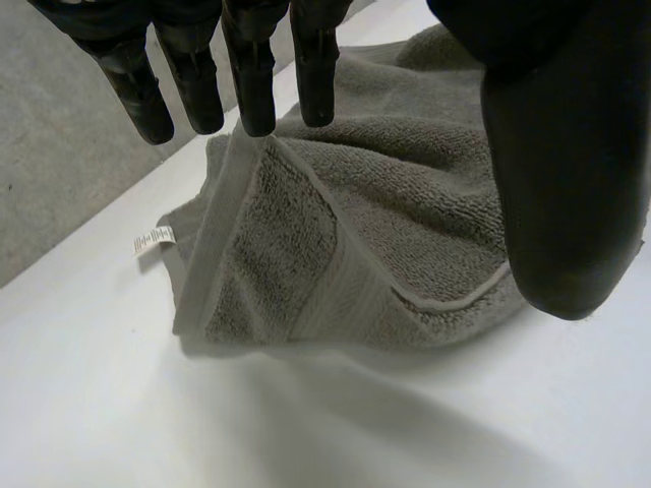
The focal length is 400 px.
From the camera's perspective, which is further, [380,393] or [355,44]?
[355,44]

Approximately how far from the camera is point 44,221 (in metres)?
0.60

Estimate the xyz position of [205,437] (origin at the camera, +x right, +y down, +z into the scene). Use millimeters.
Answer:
(-70, 111, 231)

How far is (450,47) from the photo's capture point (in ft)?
1.33

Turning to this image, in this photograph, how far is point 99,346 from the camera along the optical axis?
34.6cm

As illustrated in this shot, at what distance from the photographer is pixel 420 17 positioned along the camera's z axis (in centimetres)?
70.3

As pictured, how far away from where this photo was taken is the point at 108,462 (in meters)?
0.25

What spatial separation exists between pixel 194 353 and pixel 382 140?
0.21 meters

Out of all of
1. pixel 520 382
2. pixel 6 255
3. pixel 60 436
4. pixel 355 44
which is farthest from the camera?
pixel 355 44

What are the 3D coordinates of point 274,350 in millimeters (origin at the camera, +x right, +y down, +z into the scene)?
(-34, 66, 256)

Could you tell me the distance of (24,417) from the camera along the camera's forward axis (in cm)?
31.6

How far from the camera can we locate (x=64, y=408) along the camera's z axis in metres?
0.30

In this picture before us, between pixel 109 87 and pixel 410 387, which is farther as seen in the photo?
pixel 109 87

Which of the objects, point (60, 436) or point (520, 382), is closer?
point (520, 382)

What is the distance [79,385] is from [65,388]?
0.02 meters

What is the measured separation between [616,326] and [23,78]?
2.357 feet

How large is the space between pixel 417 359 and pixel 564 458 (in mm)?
76

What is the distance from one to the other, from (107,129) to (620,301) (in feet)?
2.27

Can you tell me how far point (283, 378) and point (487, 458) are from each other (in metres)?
0.12

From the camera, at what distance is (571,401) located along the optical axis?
0.549ft

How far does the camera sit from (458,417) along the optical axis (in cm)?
18.2

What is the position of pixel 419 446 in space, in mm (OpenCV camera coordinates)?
(42, 90, 179)

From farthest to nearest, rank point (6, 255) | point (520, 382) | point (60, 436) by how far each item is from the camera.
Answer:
point (6, 255)
point (60, 436)
point (520, 382)
